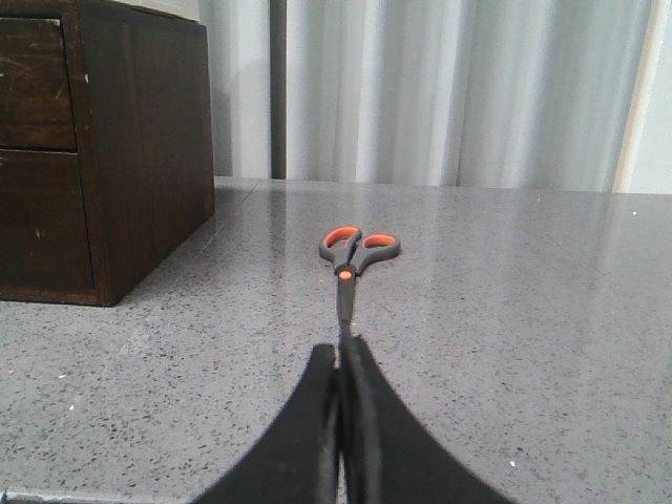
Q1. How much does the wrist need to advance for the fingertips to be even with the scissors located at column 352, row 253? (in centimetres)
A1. Around 36cm

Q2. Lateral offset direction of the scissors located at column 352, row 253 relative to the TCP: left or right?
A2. Right

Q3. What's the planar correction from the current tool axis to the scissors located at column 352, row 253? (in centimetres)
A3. Right by 1cm and down by 11cm

